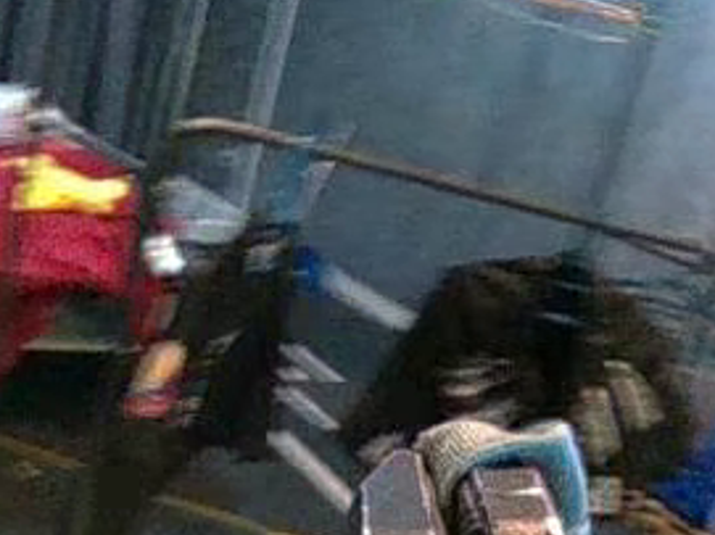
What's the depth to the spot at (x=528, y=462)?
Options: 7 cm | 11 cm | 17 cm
11 cm
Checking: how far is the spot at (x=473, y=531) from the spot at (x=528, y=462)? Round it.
3 cm.
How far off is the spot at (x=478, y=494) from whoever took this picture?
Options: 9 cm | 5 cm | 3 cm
9 cm
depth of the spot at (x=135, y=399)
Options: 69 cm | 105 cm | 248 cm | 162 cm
105 cm
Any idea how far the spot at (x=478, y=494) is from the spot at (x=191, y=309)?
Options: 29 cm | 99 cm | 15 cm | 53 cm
99 cm
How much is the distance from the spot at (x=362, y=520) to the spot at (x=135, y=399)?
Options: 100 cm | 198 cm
100 cm
